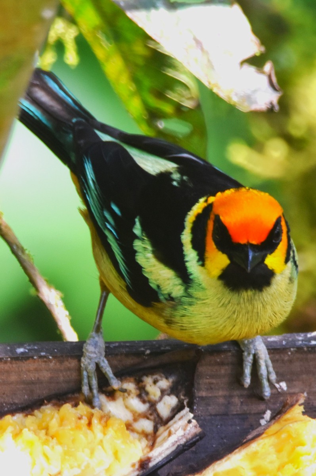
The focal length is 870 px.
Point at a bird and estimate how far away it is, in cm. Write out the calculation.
Position in the image: (168, 235)
Endpoints: (30, 80), (275, 384)
Size in pixels = sqrt((275 - 30)^2 + (384 - 80)^2) = 390 px
Physical size: about 11.5 cm
Depth = focal length * physical size / size in pixels = 870 * 11.5 / 390 = 25.7 cm
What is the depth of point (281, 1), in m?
0.314
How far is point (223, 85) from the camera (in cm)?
21.9
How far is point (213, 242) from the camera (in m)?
0.241
